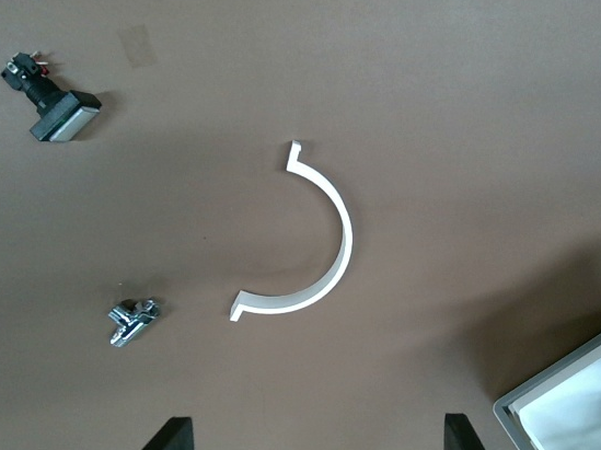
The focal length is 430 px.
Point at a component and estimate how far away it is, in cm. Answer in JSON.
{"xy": [131, 314], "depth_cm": 43.1}
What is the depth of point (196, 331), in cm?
46.2
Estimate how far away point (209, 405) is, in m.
0.504
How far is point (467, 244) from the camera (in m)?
0.469
